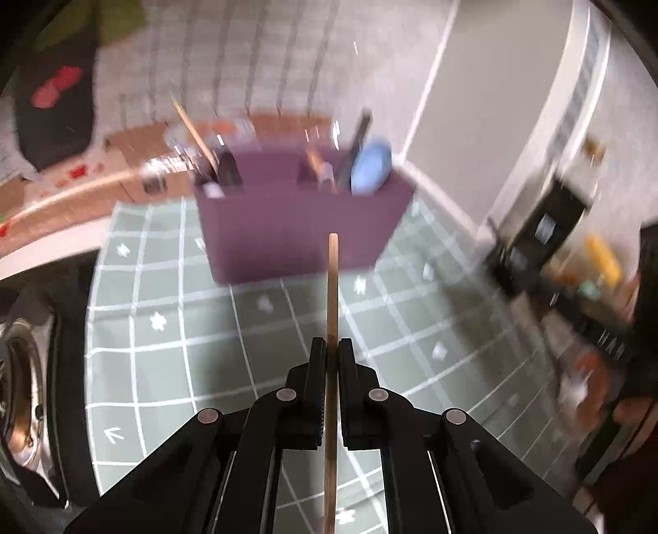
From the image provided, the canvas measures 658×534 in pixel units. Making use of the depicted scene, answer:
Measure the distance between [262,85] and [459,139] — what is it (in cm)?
27.2

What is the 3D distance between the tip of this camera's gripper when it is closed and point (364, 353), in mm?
91

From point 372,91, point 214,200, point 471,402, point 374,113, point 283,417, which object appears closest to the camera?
point 283,417

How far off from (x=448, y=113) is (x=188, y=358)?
433 mm

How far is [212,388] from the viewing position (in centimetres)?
16.2

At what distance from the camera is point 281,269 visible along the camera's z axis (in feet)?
0.742

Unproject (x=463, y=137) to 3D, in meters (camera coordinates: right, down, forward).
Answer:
(0.185, -0.194, 0.275)

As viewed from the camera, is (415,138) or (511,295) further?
(415,138)

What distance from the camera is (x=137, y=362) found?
151 millimetres

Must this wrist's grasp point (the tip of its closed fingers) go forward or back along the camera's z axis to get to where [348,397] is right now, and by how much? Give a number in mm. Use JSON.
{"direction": "back", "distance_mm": 56}

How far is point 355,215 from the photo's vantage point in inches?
8.03

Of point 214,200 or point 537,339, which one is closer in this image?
point 214,200

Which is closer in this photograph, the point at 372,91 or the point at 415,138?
the point at 372,91

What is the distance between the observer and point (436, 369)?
212mm

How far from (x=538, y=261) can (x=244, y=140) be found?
0.413 metres

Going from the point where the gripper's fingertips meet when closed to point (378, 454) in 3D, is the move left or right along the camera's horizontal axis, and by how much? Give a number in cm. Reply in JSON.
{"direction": "right", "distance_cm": 3.6}

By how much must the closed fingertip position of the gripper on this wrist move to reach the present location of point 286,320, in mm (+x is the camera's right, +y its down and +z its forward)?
(-38, 3, 84)

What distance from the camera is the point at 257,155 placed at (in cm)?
20.5

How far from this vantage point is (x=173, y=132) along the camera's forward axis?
0.227 m

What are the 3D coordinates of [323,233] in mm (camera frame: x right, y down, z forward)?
(-5, -37, 208)

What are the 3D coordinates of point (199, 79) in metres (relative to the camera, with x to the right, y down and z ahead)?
(-0.148, -0.226, 0.191)

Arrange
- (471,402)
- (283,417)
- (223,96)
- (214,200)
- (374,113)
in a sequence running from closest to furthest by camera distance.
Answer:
(283,417) < (214,200) < (471,402) < (223,96) < (374,113)

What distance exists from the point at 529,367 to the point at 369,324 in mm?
212

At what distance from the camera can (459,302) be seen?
275mm

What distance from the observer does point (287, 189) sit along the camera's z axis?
16.4cm

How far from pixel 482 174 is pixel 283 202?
264mm

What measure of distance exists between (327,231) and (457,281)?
0.620 ft
